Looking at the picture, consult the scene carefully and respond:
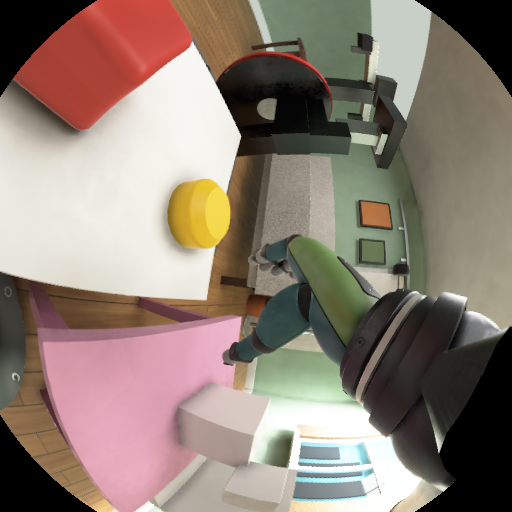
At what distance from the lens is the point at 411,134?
1.872m

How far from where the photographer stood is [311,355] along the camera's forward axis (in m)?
2.178

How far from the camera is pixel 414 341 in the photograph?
35mm

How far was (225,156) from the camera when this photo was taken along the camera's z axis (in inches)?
18.45

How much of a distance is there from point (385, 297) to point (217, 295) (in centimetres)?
139.7

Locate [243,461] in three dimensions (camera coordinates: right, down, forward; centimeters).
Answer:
(-2.4, 39.7, 18.6)

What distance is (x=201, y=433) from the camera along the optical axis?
22.1cm

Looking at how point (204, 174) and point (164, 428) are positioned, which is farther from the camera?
point (204, 174)

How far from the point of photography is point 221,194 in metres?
0.336

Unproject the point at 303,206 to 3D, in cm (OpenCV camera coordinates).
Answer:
(37.2, -38.8, 135.4)

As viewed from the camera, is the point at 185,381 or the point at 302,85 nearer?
the point at 185,381

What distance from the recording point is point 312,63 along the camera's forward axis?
2841mm

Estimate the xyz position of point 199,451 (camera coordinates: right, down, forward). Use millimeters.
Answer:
(-120, 414, 208)

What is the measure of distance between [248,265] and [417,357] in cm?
204.1

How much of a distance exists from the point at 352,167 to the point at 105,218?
3.460 m

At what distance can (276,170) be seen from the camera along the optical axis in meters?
1.498

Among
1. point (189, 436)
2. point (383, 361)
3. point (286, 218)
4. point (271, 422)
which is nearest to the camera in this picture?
point (383, 361)

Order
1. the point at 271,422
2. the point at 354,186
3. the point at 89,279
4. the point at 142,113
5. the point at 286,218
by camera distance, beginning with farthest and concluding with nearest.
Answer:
the point at 354,186, the point at 271,422, the point at 286,218, the point at 142,113, the point at 89,279

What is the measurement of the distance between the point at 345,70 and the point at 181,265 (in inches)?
253.82

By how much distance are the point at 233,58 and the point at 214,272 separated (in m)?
2.158

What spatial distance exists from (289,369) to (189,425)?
242.7 centimetres

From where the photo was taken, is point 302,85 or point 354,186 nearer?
point 302,85

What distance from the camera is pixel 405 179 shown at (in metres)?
2.310
